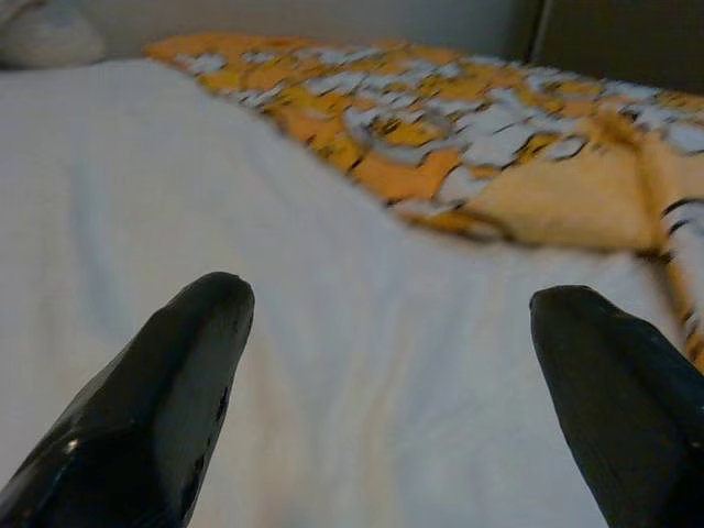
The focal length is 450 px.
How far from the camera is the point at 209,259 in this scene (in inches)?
14.32

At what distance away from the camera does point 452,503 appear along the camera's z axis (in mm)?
218

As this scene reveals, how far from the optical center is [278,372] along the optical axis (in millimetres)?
269

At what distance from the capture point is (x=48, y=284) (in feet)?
1.068

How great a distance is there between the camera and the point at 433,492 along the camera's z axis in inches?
8.68

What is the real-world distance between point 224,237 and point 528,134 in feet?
1.447

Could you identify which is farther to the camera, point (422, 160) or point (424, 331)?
point (422, 160)

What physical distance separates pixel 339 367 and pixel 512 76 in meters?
0.863

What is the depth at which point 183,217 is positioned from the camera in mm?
416

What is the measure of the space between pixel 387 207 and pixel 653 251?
0.770 feet

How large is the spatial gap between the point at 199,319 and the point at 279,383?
19.5cm

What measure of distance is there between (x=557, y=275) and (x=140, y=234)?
13.83 inches

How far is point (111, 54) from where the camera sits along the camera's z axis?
0.975 meters

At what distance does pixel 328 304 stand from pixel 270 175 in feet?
0.764

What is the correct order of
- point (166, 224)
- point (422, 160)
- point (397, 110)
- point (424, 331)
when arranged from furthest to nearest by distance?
point (397, 110), point (422, 160), point (166, 224), point (424, 331)

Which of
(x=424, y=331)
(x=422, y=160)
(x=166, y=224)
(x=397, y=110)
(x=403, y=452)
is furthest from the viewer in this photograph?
(x=397, y=110)

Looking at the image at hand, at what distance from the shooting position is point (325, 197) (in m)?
0.465

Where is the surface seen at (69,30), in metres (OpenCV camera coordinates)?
(-0.567, -0.464, 0.885)

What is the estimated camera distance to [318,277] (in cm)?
34.9

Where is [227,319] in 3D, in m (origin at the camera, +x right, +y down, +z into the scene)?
(-0.026, 0.011, 0.090)

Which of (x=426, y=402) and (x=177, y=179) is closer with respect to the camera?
(x=426, y=402)

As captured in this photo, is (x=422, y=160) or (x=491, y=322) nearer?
(x=491, y=322)

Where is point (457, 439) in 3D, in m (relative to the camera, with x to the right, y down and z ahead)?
(0.053, 0.093, 0.243)
